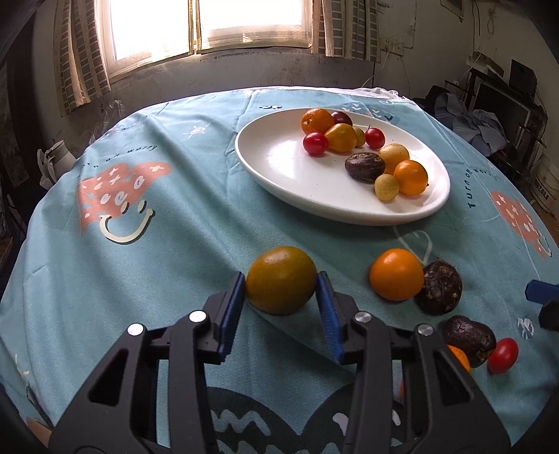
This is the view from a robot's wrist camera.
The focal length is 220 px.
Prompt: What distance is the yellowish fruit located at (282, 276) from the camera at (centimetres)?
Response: 10.6 centimetres

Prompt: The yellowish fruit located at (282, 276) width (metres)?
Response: 0.038 metres

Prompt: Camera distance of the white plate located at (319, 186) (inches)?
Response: 8.2 inches

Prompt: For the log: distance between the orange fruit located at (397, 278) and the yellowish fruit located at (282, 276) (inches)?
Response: 3.0 inches

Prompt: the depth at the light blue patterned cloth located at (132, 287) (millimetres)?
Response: 134 millimetres

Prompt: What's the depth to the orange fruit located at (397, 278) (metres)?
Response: 0.119 metres

